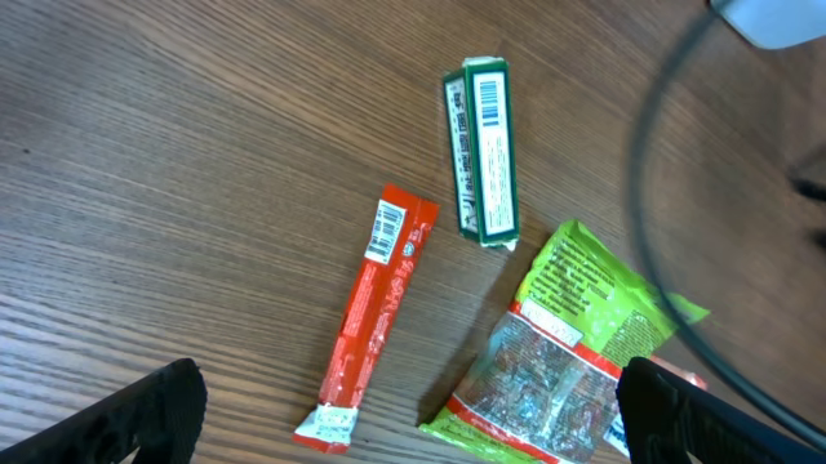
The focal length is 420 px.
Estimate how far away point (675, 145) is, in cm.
31.3
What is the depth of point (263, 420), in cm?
23.1
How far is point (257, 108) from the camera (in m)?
0.205
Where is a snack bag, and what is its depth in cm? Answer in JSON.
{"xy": [529, 413], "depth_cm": 27.1}
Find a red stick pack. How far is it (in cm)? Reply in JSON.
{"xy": [405, 214], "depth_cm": 23.8}
